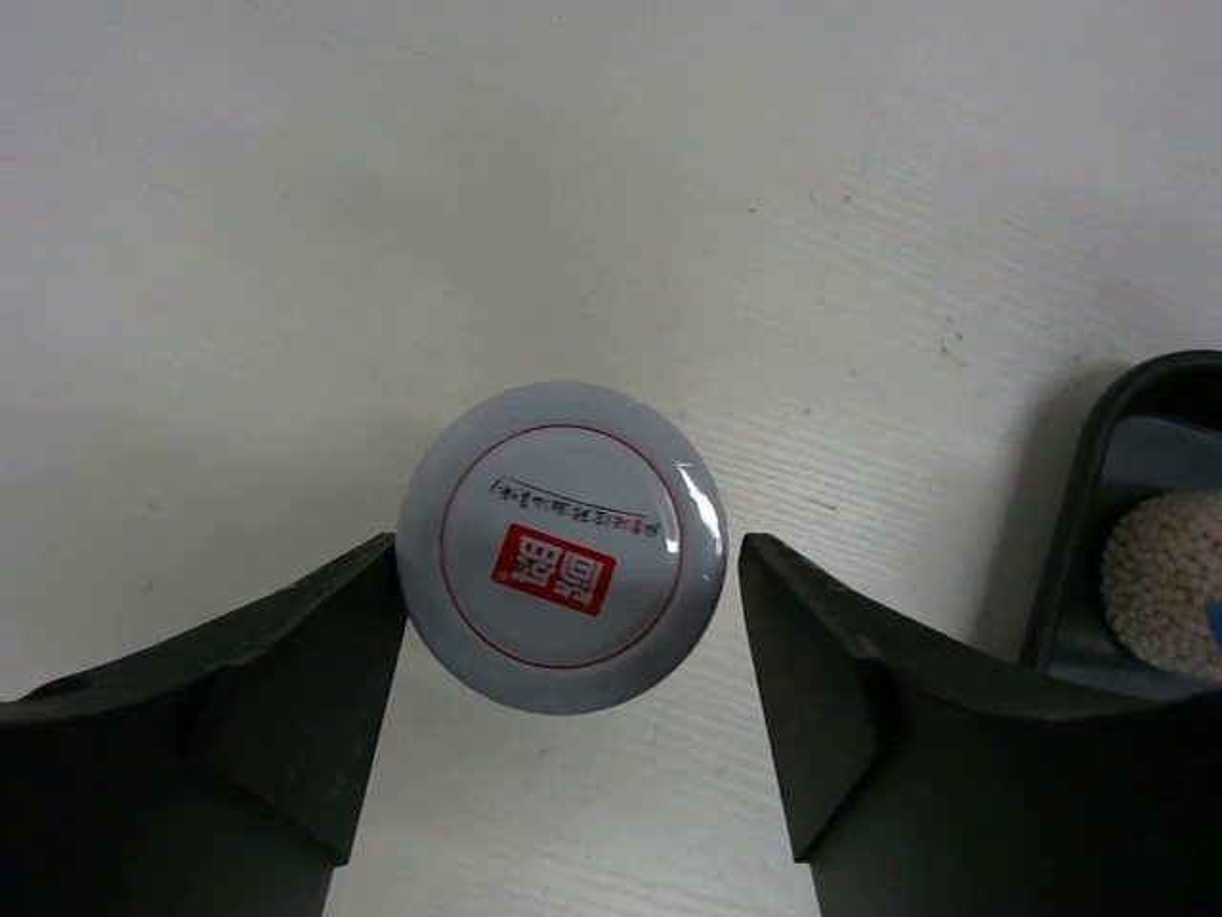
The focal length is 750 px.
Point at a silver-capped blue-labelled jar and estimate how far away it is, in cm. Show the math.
Pixel: (562, 535)
Edges: (562, 383), (562, 713)
Span in the image = 713 - 383 = 330 px
Actual span ≈ 6.1 cm
Depth = focal length * actual span / span in the image = 750 * 6.1 / 330 = 13.9 cm
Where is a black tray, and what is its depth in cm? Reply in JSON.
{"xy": [1152, 434], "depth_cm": 24.0}
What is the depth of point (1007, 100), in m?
0.247
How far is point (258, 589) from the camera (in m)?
0.226
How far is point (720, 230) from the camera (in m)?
0.240
